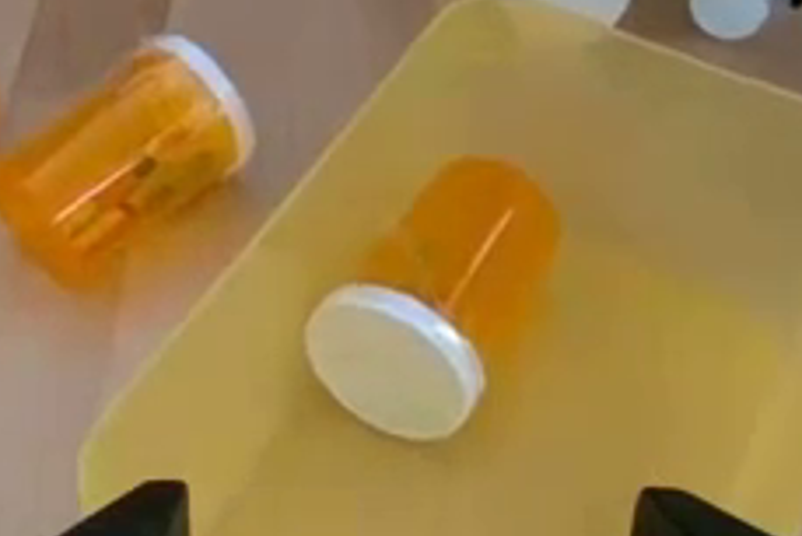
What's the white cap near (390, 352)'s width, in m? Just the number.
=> 0.045
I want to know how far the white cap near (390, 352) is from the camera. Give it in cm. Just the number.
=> 27.6
